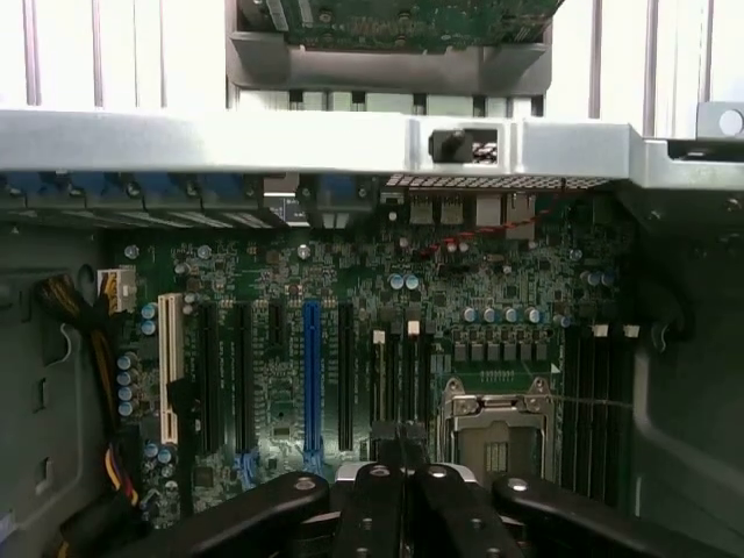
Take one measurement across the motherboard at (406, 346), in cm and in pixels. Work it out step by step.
Real size ~ 30.0 cm
Edge pixels: (117, 382), (605, 322)
Size in pixels = sqrt((605 - 117)**2 + (382 - 322)**2) = 492 px
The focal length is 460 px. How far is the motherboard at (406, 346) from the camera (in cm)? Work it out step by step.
Distance from the camera = focal length * real size / size in pixels = 460 * 30.0 / 492 = 28.0 cm
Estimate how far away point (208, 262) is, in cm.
27.2
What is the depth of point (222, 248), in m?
0.27
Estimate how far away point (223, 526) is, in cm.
8.1
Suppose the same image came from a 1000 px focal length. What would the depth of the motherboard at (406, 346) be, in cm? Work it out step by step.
Distance from the camera = focal length * real size / size in pixels = 1000 * 30.0 / 492 = 61.0 cm
